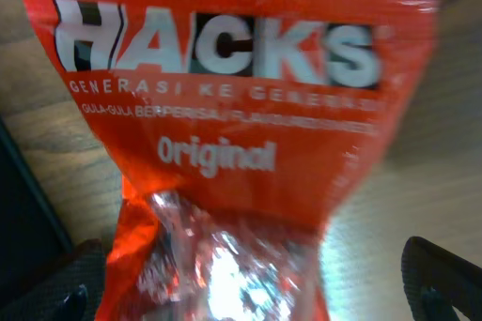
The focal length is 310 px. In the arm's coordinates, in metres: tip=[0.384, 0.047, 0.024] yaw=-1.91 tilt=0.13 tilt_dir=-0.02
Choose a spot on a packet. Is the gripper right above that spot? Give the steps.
Packet: at (240, 82)
Where the gripper would land: (248, 262)
Error right in the picture ≈ -0.003 m
Error up in the picture ≈ 0.055 m
Picture right, in the arm's axes = (cos(yaw), sin(yaw)) = (cos(-1.91), sin(-1.91)) = (-0.333, -0.943)
Picture up, in the arm's axes = (-sin(yaw), cos(yaw)) = (0.943, -0.333)
Move = error right × picture right + error up × picture up = -0.003 × (-0.333, -0.943) + 0.055 × (0.943, -0.333) = (0.053, -0.015) m
New position = tip + move = (0.384, 0.047) + (0.053, -0.015) = (0.437, 0.032) m
Distance to move = √(0.053² + (-0.015)²) = 0.055 m
Lined up (within 0.02 m)? 0.055 ≥ 0.02, so no
